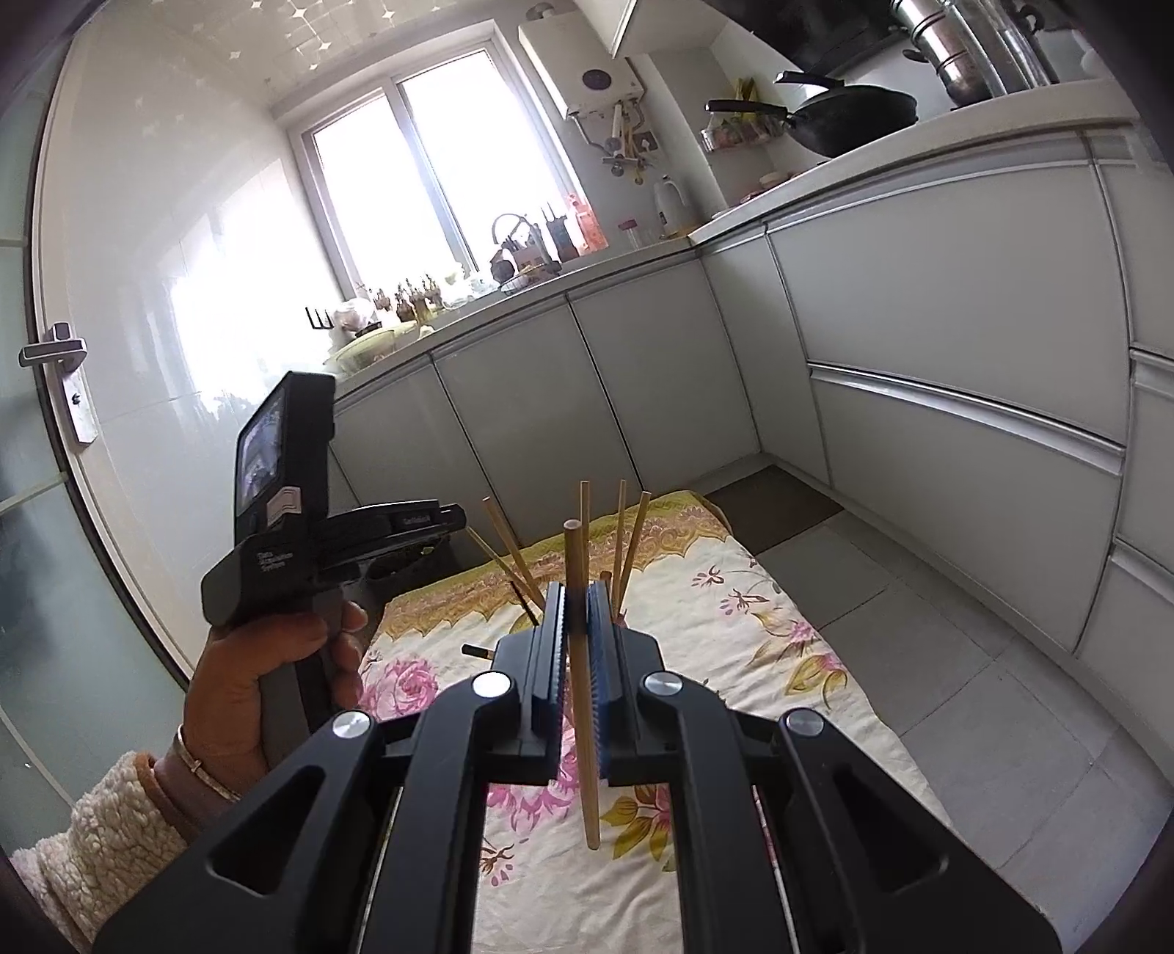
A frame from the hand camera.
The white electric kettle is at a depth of 1452 millimeters.
